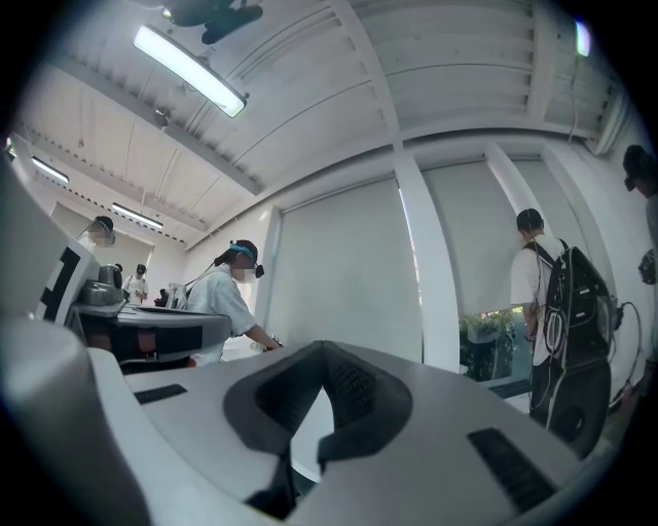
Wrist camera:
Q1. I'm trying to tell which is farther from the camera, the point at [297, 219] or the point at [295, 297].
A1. the point at [297, 219]

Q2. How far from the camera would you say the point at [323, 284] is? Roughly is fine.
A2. 5 ft

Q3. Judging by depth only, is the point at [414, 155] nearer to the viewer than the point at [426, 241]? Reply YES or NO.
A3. NO

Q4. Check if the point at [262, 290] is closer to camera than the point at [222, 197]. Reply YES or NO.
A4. YES

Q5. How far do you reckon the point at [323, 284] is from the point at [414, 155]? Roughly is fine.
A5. 5 ft

